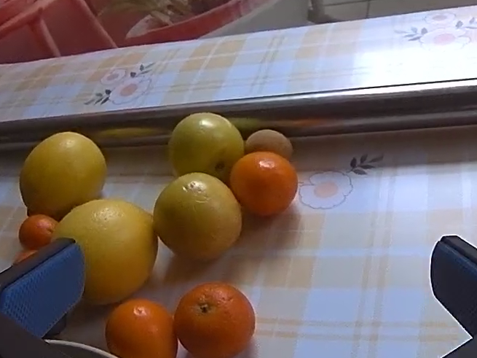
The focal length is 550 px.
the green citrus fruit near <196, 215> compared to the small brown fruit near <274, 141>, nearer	the green citrus fruit
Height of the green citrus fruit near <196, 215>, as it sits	43 mm
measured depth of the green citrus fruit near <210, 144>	316 mm
